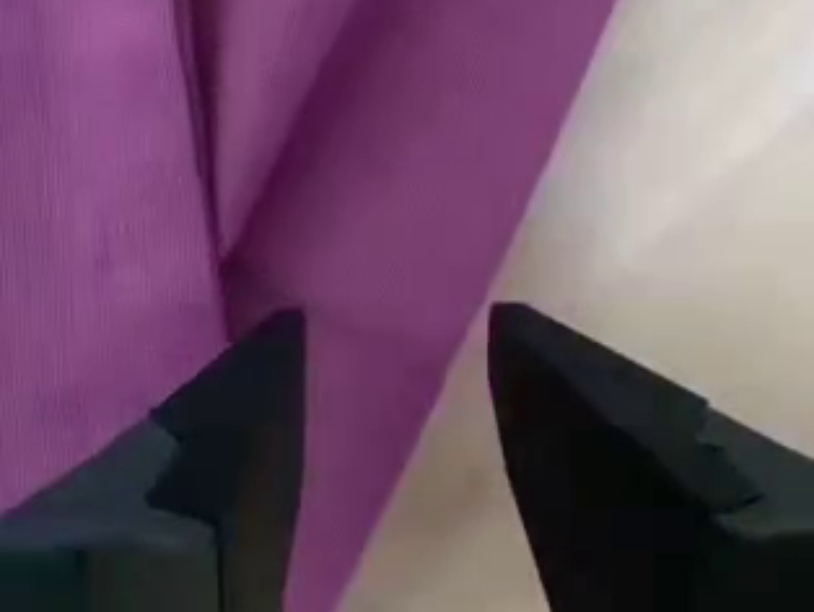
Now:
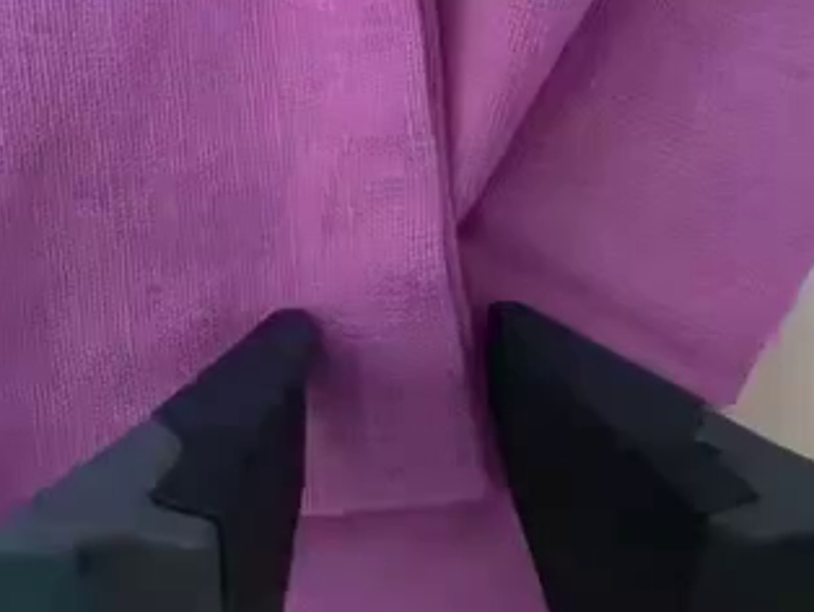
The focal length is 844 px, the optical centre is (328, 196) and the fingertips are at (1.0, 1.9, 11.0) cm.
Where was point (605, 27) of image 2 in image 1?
[332, 107]
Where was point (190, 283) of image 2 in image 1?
out of view
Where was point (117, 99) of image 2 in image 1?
out of view
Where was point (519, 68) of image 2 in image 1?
[266, 121]
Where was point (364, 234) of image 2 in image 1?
[133, 272]
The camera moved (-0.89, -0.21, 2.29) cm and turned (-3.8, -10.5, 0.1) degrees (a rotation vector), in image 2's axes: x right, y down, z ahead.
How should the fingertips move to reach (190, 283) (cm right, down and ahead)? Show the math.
In image 1: out of view, so can't triangulate
Depth by eye ≈ 11.4 cm
Right of the camera = (x − centre x) × depth ÷ focal length = (190 − 328) × 11.4 ÷ 844 = -1.9 cm
Down from the camera = (y − centre y) × depth ÷ focal length = (283 − 196) × 11.4 ÷ 844 = 1.2 cm
Offset = (right, down, depth) − fingertips = (-1.9, 1.2, 11.4) − (1.0, 1.9, 11.0) = (-2.9, -0.7, 0.4) cm
Would closing now pinch that exact spot? maybe
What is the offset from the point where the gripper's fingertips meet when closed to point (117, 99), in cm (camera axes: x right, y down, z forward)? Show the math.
In image 1: out of view, so can't triangulate
Depth by eye ≈ 11.2 cm
Right of the camera = (x − centre x) × depth ÷ focal length = (117 − 328) × 11.2 ÷ 844 = -2.8 cm
Down from the camera = (y − centre y) × depth ÷ focal length = (99 − 196) × 11.2 ÷ 844 = -1.3 cm
Offset = (right, down, depth) − fingertips = (-2.8, -1.3, 11.2) − (1.0, 1.9, 11.0) = (-3.8, -3.2, 0.2) cm
Would closing now pinch that exact spot? no
